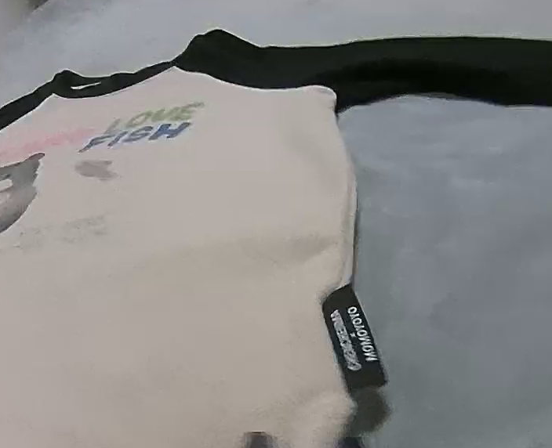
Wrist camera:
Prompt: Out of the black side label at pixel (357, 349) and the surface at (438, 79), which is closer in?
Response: The black side label at pixel (357, 349)

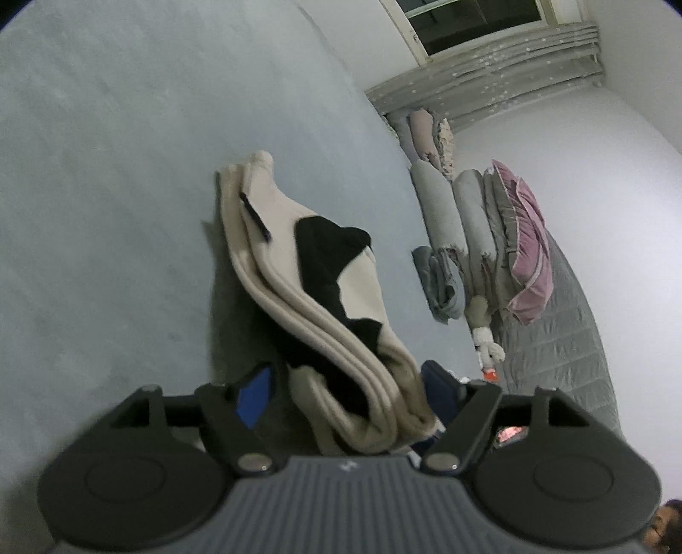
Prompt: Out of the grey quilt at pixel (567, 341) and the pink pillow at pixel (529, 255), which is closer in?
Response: The pink pillow

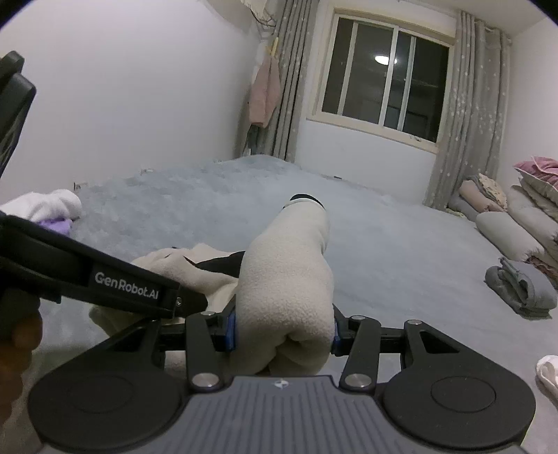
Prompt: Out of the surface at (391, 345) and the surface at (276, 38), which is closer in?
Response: The surface at (391, 345)

